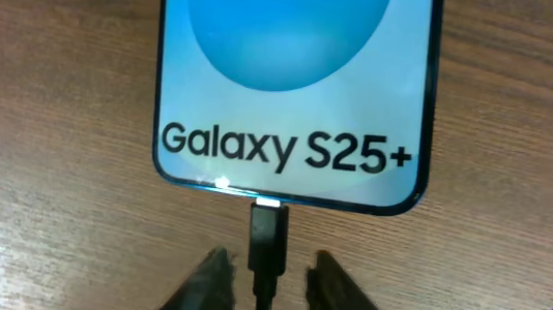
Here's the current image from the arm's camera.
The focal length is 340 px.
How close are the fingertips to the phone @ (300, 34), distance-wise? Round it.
Approximately 0.06 m.
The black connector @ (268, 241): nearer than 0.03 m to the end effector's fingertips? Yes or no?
Yes.
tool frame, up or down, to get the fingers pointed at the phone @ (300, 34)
Up.
